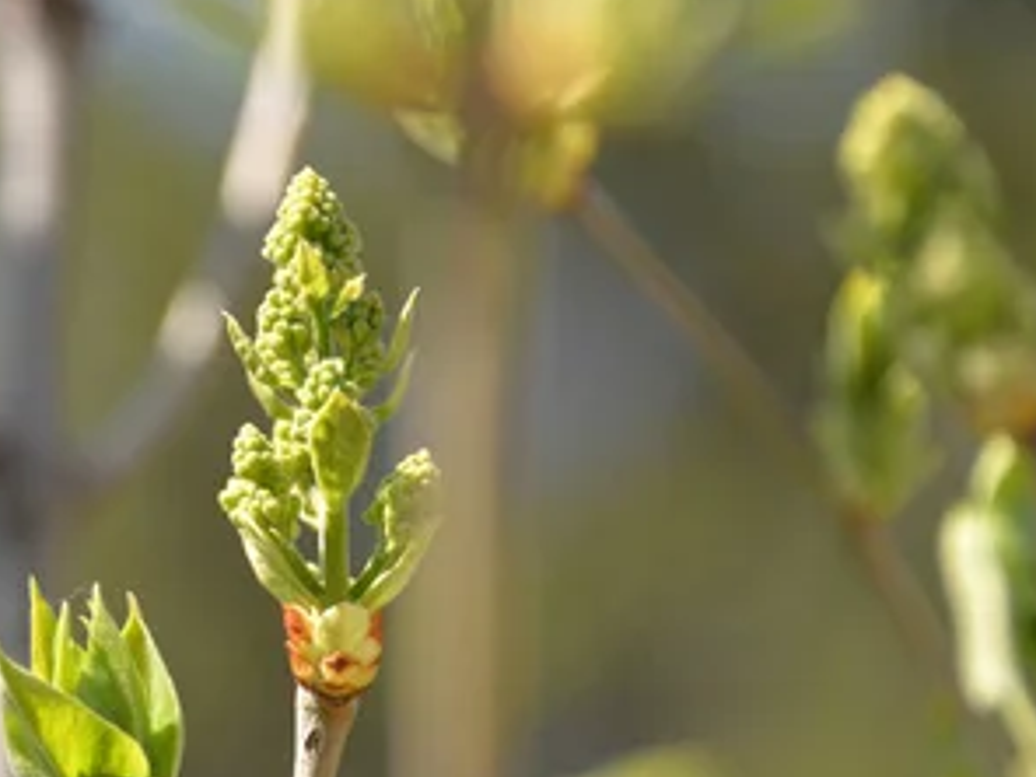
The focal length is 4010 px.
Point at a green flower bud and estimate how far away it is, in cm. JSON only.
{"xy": [320, 414], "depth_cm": 27.0}
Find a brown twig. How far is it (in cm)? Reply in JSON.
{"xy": [771, 428], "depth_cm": 44.4}
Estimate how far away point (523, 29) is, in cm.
32.7
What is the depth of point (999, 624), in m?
0.414
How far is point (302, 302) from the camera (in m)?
0.276
